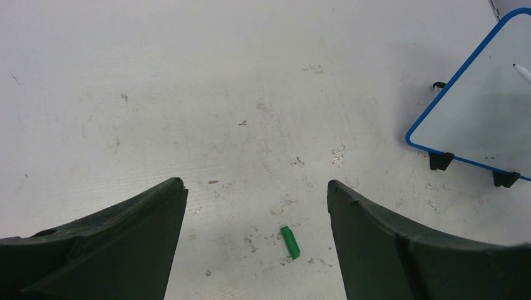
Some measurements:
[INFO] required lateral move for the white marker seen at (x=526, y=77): right
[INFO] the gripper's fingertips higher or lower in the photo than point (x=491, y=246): higher
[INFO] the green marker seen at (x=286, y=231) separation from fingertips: 8.8 inches
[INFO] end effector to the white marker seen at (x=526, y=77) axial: 9.0 inches
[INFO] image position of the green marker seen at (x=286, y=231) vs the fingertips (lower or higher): lower
